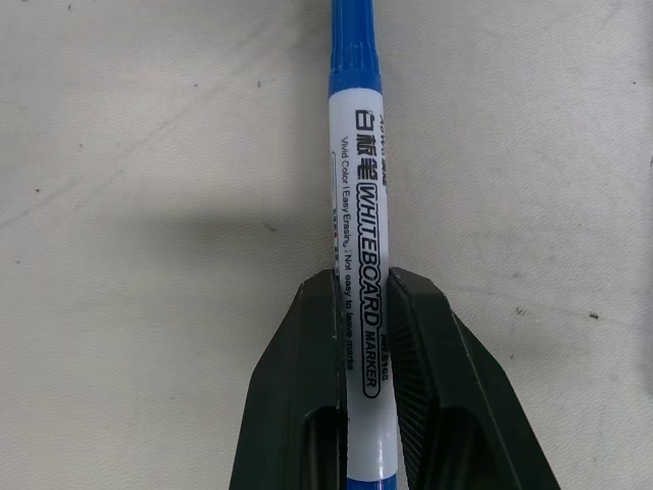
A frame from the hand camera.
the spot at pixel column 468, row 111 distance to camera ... 11.0cm
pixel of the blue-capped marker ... column 356, row 153
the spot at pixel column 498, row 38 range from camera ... 11.0cm
